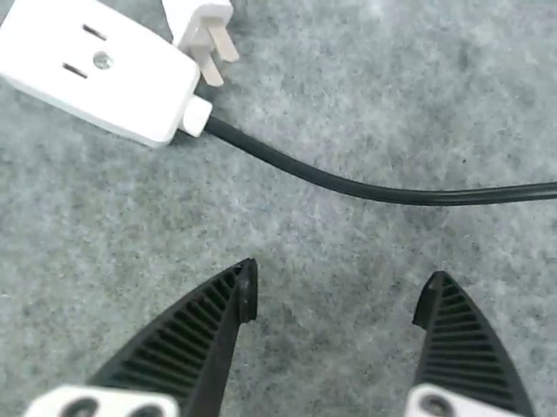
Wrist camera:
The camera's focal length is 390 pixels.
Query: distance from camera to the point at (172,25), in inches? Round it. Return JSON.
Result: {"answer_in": 5}
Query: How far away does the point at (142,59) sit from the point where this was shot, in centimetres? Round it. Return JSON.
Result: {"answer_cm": 11}
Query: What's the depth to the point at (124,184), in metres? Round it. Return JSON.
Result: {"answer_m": 0.13}
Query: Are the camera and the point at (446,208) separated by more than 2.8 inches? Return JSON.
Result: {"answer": true}
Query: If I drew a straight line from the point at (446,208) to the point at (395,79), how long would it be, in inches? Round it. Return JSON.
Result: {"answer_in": 2}
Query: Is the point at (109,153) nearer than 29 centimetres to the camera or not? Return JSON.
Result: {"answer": true}
